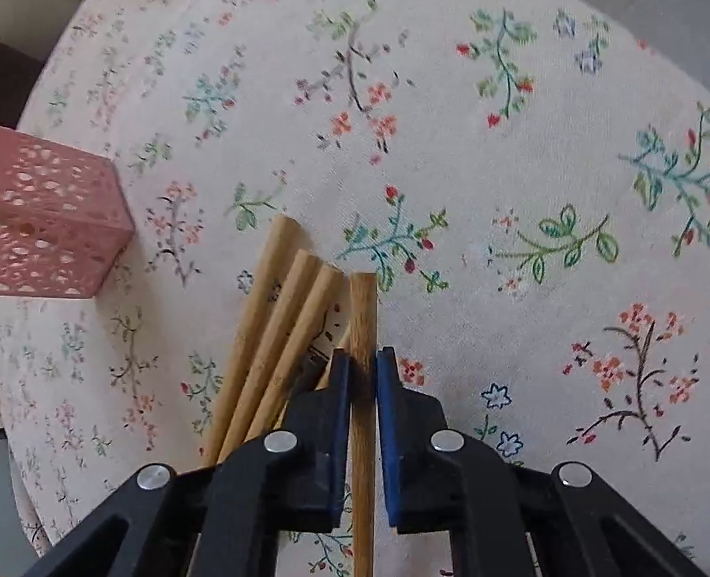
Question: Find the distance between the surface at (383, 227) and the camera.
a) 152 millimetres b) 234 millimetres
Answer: a

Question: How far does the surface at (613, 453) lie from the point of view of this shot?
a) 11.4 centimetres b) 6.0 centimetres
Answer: a

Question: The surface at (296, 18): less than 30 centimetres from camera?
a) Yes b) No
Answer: a

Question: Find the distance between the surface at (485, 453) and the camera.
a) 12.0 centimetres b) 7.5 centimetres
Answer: b

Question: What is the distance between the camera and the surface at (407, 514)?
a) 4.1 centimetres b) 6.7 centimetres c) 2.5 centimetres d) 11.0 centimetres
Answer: b

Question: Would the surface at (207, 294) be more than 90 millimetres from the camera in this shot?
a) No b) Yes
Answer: b

